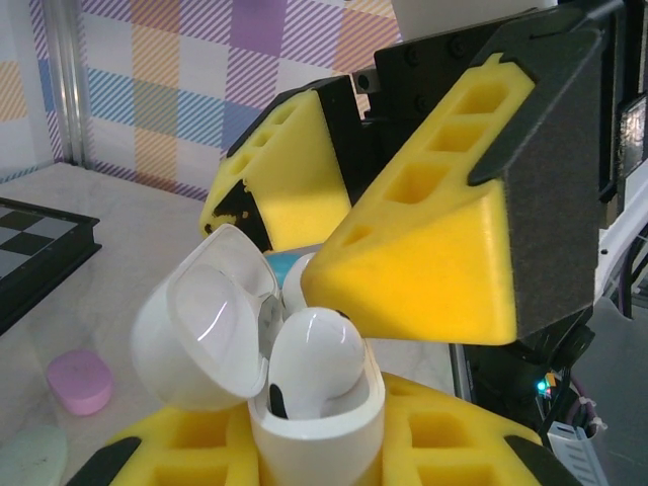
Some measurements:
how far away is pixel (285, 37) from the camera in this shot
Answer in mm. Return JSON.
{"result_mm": 630}
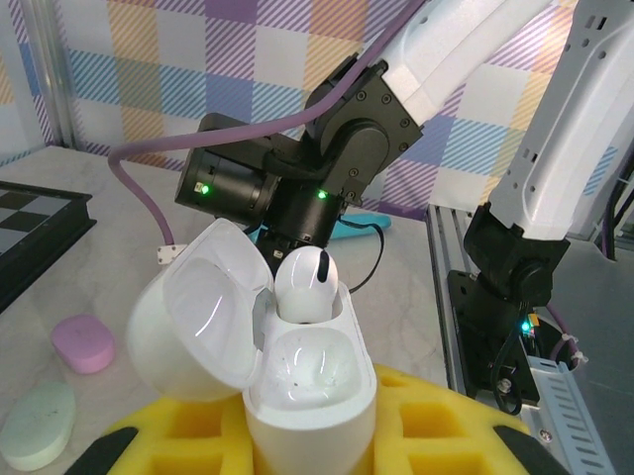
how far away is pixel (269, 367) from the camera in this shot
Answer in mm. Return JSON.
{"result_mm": 61}
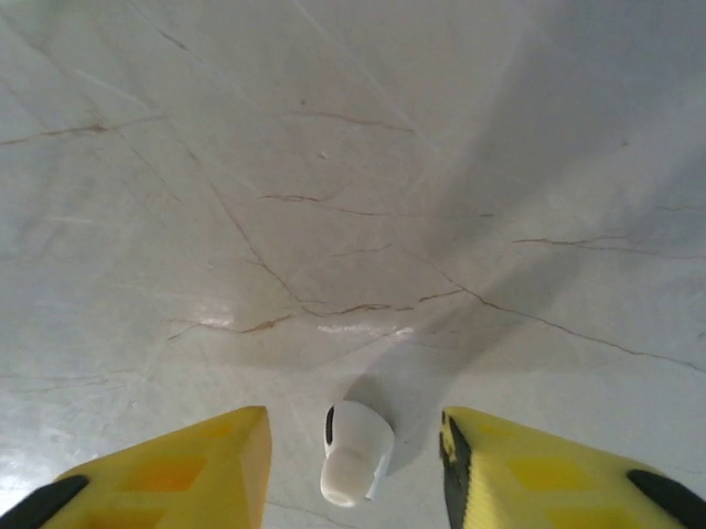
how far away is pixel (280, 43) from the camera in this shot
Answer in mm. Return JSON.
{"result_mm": 78}
